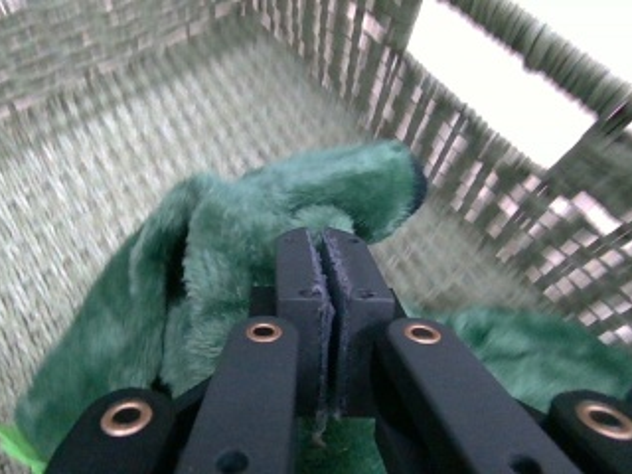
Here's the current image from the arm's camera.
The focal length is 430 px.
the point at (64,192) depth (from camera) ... 23.3 centimeters
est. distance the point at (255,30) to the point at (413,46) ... 14.4 centimeters
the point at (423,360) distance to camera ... 6.7 centimeters
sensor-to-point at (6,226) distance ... 22.2 centimeters
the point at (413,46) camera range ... 19.2 centimeters
